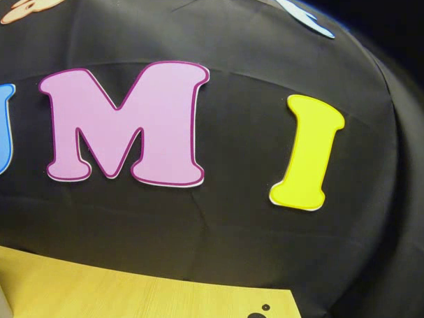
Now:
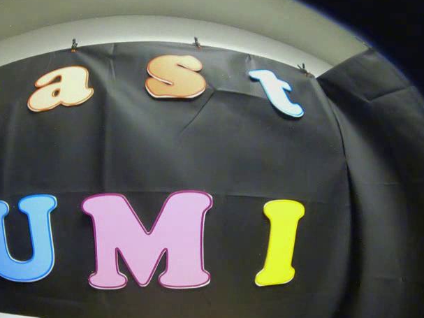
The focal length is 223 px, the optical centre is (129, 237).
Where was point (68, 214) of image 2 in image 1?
[28, 100]
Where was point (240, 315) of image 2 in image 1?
[242, 241]
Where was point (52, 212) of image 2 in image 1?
[10, 100]
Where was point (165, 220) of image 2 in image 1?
[140, 92]
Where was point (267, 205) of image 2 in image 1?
[292, 97]
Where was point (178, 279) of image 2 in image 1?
[158, 173]
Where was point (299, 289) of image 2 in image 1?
[324, 227]
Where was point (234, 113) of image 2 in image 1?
[242, 8]
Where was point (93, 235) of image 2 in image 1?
[51, 116]
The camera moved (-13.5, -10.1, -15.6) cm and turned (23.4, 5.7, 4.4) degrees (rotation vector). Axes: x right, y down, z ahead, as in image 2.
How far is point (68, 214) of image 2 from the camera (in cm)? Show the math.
Same point in image 1: (28, 100)
Lens distortion: too large to triangulate
Depth by eye ≈ 64.6 cm
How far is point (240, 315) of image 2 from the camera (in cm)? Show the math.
Same point in image 1: (242, 241)
Lens distortion: too large to triangulate
Depth by eye ≈ 64.4 cm
